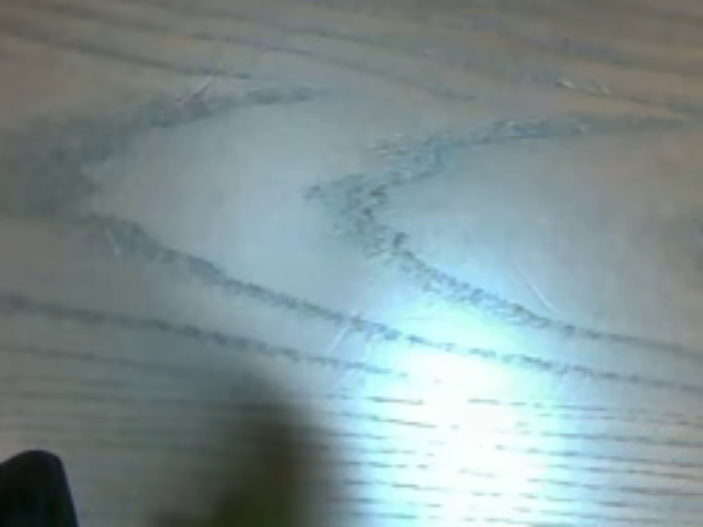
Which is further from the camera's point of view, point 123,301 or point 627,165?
point 123,301

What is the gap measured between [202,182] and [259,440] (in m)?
0.09

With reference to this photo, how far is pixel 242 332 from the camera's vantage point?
28.9 centimetres

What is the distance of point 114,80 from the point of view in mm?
263

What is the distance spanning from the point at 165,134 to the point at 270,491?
0.12 meters

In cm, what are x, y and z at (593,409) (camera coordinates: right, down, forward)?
(7.8, 4.7, 29.2)

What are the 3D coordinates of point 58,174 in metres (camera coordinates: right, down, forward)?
(-0.081, -0.026, 0.274)

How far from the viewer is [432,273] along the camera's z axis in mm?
279

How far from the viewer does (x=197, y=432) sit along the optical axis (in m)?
0.30

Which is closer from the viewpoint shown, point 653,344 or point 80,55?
point 80,55

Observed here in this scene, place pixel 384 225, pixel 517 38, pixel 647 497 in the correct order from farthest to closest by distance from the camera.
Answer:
pixel 647 497
pixel 384 225
pixel 517 38

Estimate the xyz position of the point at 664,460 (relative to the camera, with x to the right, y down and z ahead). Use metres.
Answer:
(0.104, 0.066, 0.298)

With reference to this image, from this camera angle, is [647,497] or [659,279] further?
[647,497]

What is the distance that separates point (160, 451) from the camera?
0.30 metres

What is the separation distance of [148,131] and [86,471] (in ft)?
0.36

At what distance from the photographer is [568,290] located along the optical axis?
0.913ft

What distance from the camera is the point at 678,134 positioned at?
26.0 centimetres

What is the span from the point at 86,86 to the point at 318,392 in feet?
0.37

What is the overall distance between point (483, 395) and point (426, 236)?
5.6cm

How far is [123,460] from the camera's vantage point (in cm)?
30.6

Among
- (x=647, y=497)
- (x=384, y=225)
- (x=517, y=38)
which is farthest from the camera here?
(x=647, y=497)

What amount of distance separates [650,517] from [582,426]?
4.4 centimetres

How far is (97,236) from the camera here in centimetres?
28.0
